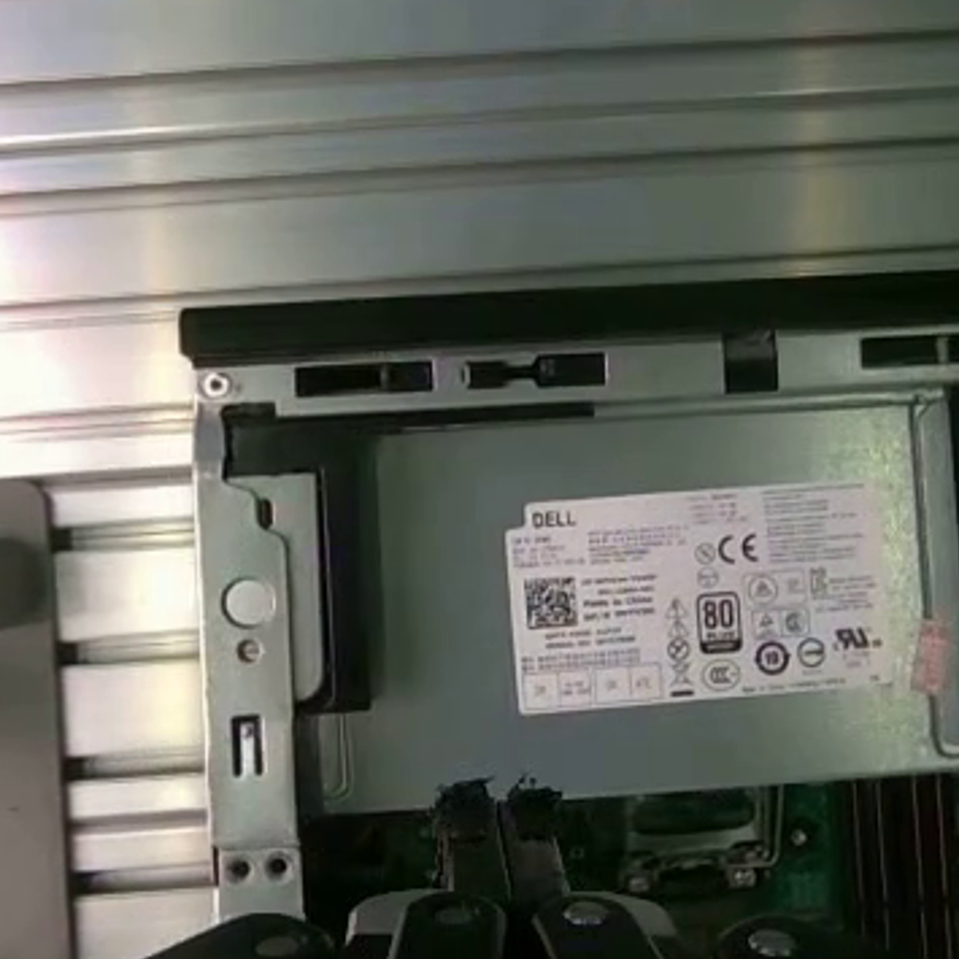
Q: Turn the photo upside down with a half-turn. Is the white label near x=730, y=592 then to the right or left of the small pink sticker near x=933, y=652?
A: Right
Q: Which way in the image would the small pink sticker near x=933, y=652 need to slide to cover the white label near x=730, y=592, right or left?
A: Left
